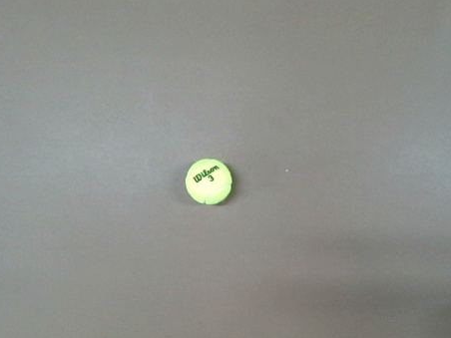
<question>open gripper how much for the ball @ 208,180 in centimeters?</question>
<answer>6.7 cm</answer>
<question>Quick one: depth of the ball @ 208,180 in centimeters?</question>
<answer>55.5 cm</answer>
